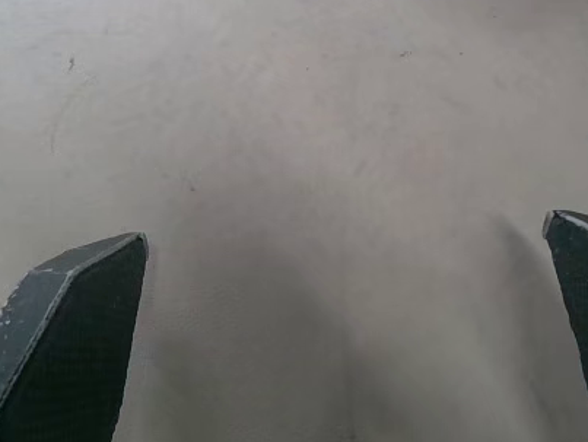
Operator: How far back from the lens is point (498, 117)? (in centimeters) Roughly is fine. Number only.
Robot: 13
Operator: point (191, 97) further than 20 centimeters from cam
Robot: No
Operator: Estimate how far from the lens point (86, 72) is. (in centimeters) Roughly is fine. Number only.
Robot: 14
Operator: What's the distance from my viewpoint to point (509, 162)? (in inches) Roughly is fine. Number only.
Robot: 5
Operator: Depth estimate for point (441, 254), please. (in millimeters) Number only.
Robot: 115
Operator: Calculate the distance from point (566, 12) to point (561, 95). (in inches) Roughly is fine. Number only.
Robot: 1
